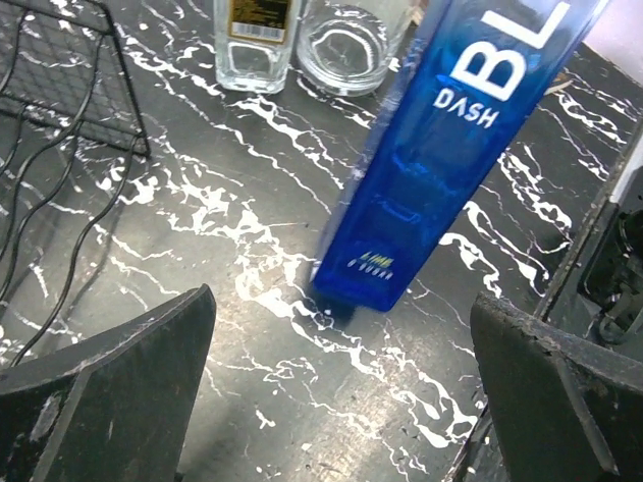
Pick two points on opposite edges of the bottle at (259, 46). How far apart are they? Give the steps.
Real span ~ 6.2 cm
Edge pixels: (215, 46), (291, 46)
Span in pixels = 291 - 215 = 76 px
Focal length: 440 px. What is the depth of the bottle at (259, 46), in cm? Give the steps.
Depth = focal length * real span / span in pixels = 440 * 6.2 / 76 = 35.9 cm
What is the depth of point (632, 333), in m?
0.401
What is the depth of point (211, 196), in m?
0.360
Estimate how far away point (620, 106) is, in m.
0.541
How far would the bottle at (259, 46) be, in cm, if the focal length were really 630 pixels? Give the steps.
Depth = focal length * real span / span in pixels = 630 * 6.2 / 76 = 51.4 cm
